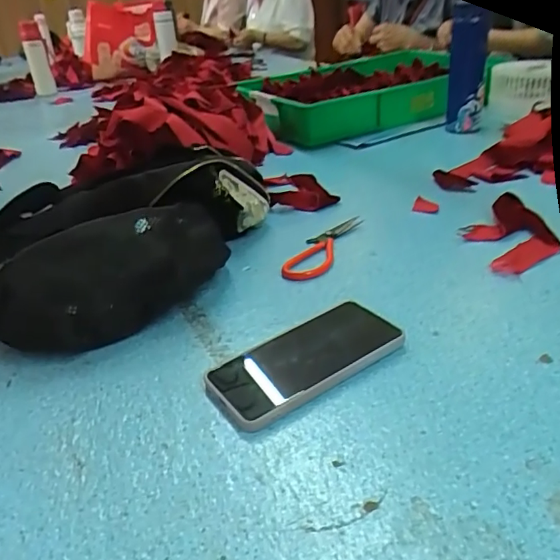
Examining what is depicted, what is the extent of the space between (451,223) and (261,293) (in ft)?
0.855

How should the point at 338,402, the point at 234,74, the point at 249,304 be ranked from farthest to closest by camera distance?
1. the point at 234,74
2. the point at 249,304
3. the point at 338,402

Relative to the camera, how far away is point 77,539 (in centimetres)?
32.9

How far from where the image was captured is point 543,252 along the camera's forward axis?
0.567m

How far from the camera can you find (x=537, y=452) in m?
0.350

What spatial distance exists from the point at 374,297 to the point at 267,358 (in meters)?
0.138

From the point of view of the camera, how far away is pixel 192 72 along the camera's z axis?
1478mm

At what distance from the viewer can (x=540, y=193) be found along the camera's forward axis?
0.699 meters

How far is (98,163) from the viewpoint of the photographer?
33.45 inches

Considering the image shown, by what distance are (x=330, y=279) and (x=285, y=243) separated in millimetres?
105

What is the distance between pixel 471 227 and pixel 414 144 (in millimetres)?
332

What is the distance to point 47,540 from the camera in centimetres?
33.0

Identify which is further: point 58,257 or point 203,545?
point 58,257

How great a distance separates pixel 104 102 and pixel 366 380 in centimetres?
141.9

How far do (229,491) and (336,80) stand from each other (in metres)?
0.987

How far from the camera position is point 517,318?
47.0 centimetres

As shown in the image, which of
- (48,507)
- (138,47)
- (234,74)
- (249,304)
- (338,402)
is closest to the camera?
(48,507)

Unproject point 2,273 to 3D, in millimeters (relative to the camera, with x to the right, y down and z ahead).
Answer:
(-251, -6, 477)

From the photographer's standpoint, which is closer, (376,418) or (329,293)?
(376,418)

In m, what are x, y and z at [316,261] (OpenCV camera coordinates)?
(0.042, -0.021, 0.594)

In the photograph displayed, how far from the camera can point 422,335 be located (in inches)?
18.31

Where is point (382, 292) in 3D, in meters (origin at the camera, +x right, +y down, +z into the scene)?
(0.103, 0.012, 0.531)

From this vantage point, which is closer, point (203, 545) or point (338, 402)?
point (203, 545)
